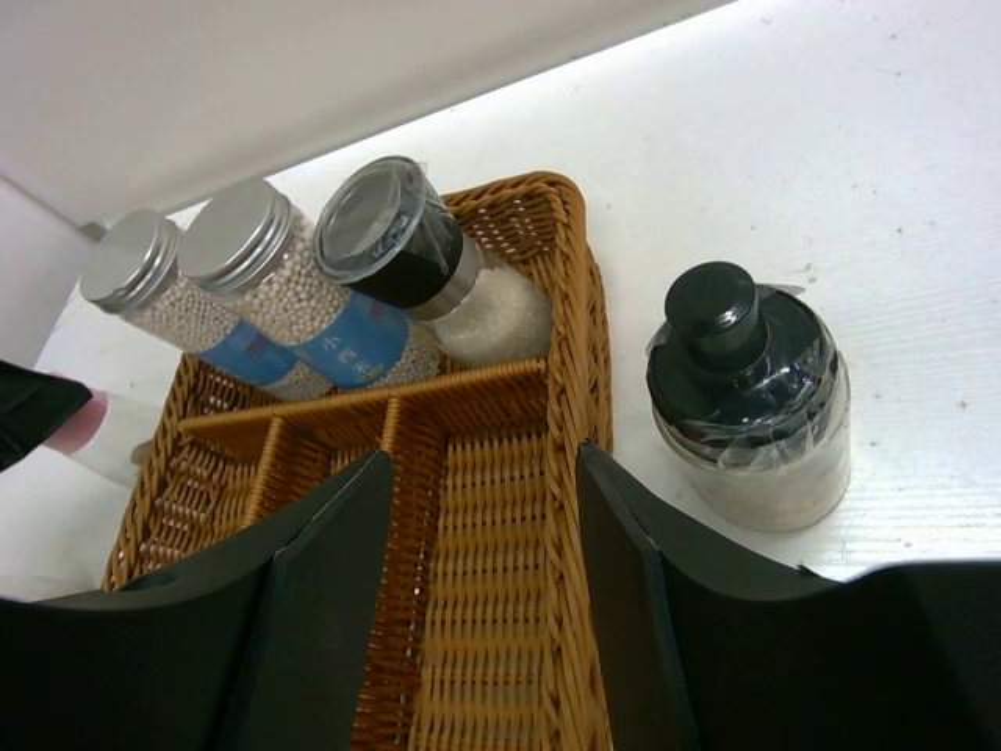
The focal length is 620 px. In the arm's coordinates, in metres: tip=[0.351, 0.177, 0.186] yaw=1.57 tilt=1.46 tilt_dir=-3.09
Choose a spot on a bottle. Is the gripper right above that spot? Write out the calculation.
Bottle: at (745, 366)
Going straight down, the gripper lands at: (660, 601)
Offset right in the picture ≈ 0.061 m
Offset up in the picture ≈ 0.035 m
Picture right, in the arm's axes = (cos(yaw), sin(yaw)) = (cos(1.57), sin(1.57)) = (0.001, 1.000)
Picture up, in the arm's axes = (-sin(yaw), cos(yaw)) = (-1.000, 0.001)
Move = offset right × picture right + offset up × picture up = 0.061 × (0.001, 1.000) + 0.035 × (-1.000, 0.001) = (-0.035, 0.061) m
New position = tip + move = (0.351, 0.177) + (-0.035, 0.061) = (0.316, 0.238) m
Length of the move = √((-0.035)² + 0.061²) = 0.070 m
Lined up (within 0.02 m)? 0.070 ≥ 0.02, so no
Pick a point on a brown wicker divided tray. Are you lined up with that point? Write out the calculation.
Brown wicker divided tray: at (480, 645)
Going straight down, the gripper lands at: (660, 601)
Offset right in the picture ≈ -0.087 m
Offset up in the picture ≈ -0.011 m
Picture right, in the arm's axes = (cos(yaw), sin(yaw)) = (cos(1.57), sin(1.57)) = (0.001, 1.000)
Picture up, in the arm's axes = (-sin(yaw), cos(yaw)) = (-1.000, 0.001)
Move = offset right × picture right + offset up × picture up = -0.087 × (0.001, 1.000) + (-0.011) × (-1.000, 0.001) = (0.011, -0.087) m
New position = tip + move = (0.351, 0.177) + (0.011, -0.087) = (0.362, 0.090) m
Length of the move = √(0.011² + (-0.087)²) = 0.088 m
Lined up (within 0.02 m)? 0.088 ≥ 0.02, so no
